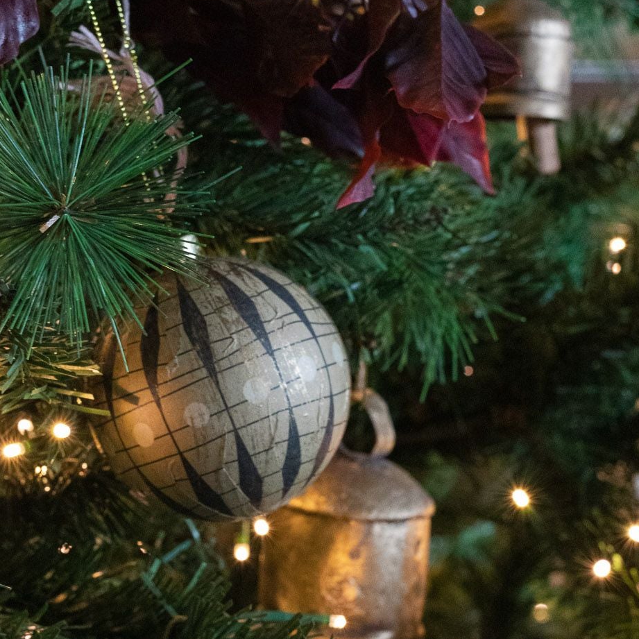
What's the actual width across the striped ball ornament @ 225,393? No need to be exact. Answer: approximately 8 cm
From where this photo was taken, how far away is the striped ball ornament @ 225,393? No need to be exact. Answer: approximately 56 cm
